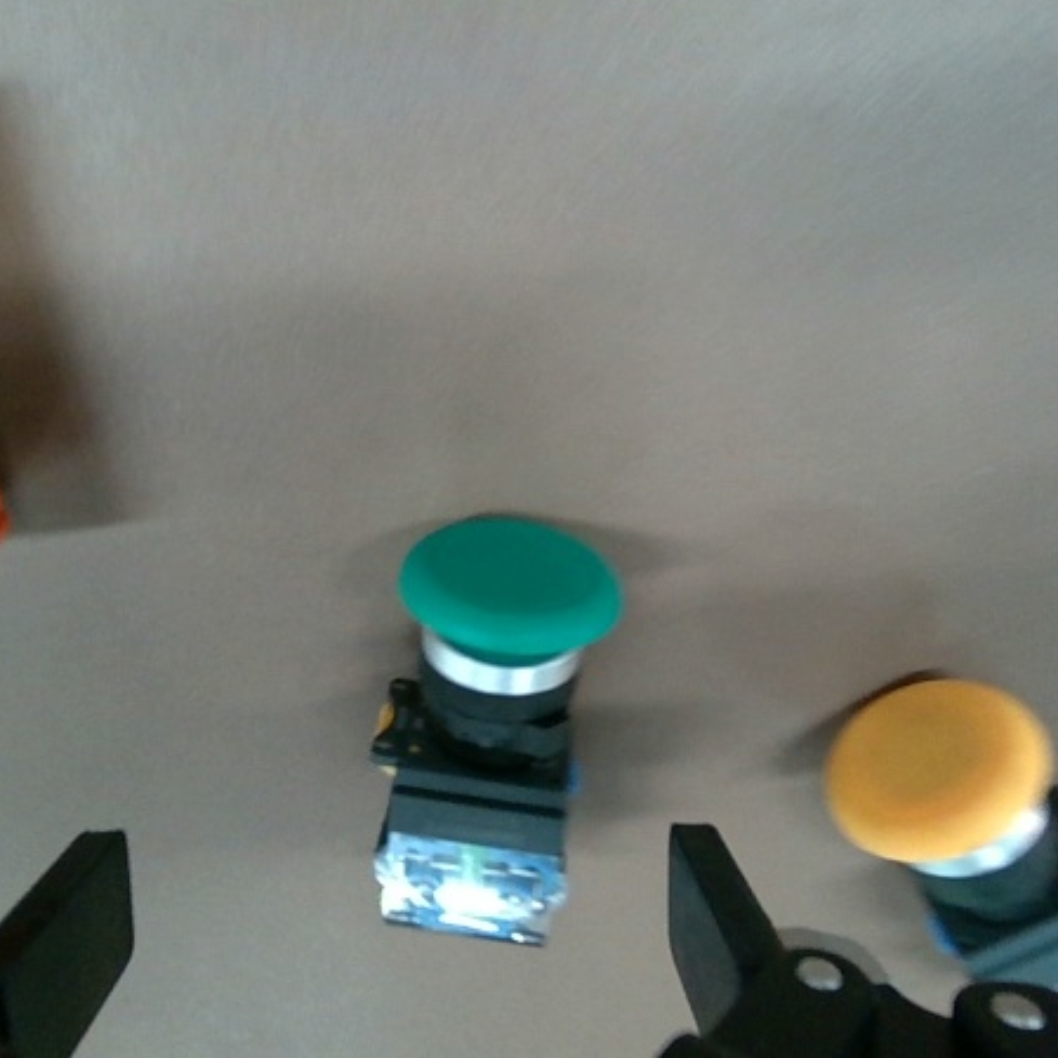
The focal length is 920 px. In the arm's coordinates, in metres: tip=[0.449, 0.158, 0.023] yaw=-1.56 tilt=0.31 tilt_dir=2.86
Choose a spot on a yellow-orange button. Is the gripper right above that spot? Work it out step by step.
Yellow-orange button: at (950, 788)
Where the gripper would land: (407, 838)
Offset right in the picture ≈ 0.096 m
Offset up in the picture ≈ 0.011 m
Picture right, in the arm's axes = (cos(yaw), sin(yaw)) = (cos(-1.56), sin(-1.56)) = (0.011, -1.000)
Picture up, in the arm's axes = (-sin(yaw), cos(yaw)) = (1.000, 0.011)
Move = offset right · picture right + offset up · picture up = 0.096 · (0.011, -1.000) + 0.011 · (1.000, 0.011) = (0.012, -0.096) m
Goal = tip + move = (0.449, 0.158) + (0.012, -0.096) = (0.461, 0.062) m
Distance to move = √(0.012² + (-0.096)²) = 0.097 m
Lined up (within 0.02 m)? 0.097 ≥ 0.02, so no
